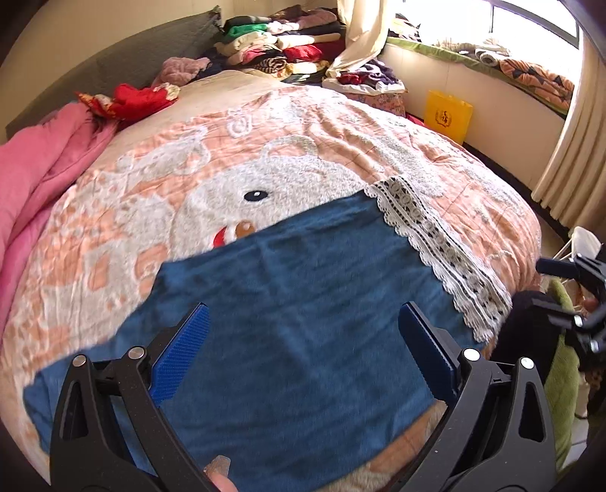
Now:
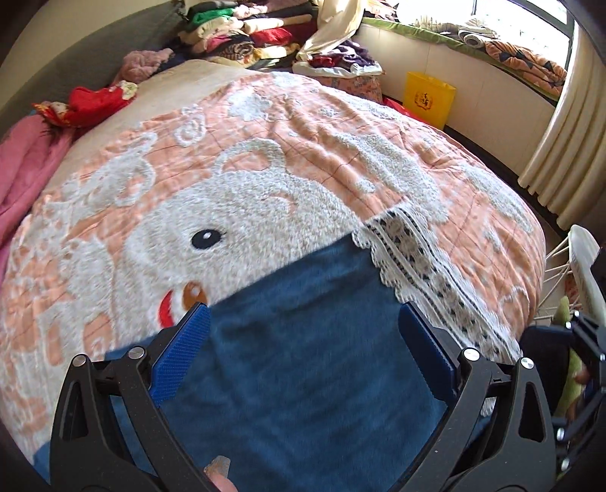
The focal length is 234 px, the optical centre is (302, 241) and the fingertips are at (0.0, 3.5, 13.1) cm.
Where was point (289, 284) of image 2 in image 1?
[320, 216]
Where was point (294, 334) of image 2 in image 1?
[321, 246]
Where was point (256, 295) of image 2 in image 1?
[295, 222]
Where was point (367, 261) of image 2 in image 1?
[374, 206]
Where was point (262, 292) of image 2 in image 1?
[299, 221]
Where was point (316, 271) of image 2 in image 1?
[338, 210]
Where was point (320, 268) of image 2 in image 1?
[341, 208]
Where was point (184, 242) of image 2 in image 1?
[238, 197]
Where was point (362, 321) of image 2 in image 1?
[370, 244]
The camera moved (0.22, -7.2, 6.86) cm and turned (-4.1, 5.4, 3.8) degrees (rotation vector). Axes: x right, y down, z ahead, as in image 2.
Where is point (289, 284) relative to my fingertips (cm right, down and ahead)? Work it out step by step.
Match in image 1: (320, 216)
Lens distortion: small
Without the rotation = (320, 216) rotated by (4.1, -5.4, -3.8) degrees = (296, 199)
Disparity in y = 199 − 284 = -85 px
Pixels from centre = 199 − 241 = -42 px
Depth = (focal length × move down − pixels from centre × move ahead) / disparity = (234 × (-7.2) − (-42) × 6.86) / (-85) = (-1684.8 − (-288.12)) / (-85) = -1396.68 / (-85) = 16.4 cm
Right of the camera = (x − centre x) × depth / focal length = (289 − 302) × 16.4 / 234 = -0.9 cm
Down from the camera = (y − centre y) × depth / focal length = (284 − 241) × 16.4 / 234 = 3.0 cm
Offset = (right, down, depth) − fingertips = (-0.9, 3.0, 16.4) − (0.0, 3.5, 13.1) = (-0.9, -0.5, 3.3) cm
If I closed now, would that point be between the fingertips? no
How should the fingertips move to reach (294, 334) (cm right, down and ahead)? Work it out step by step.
Match in image 1: (321, 246)
Lens distortion: small
Without the rotation = (321, 246) rotated by (4.1, -5.4, -3.8) degrees = (299, 229)
Disparity in y = 229 − 334 = -105 px
Pixels from centre = 229 − 241 = -12 px
Depth = (focal length × move down − pixels from centre × move ahead) / disparity = (234 × (-7.2) − (-12) × 6.86) / (-105) = (-1684.8 − (-82.32)) / (-105) = -1602.48 / (-105) = 15.3 cm
Right of the camera ≈ -0.5 cm
Down from the camera ≈ 6.4 cm
Offset = (right, down, depth) − fingertips = (-0.5, 6.4, 15.3) − (0.0, 3.5, 13.1) = (-0.5, 2.9, 2.2) cm
If I closed now, would that point be between the fingertips? no
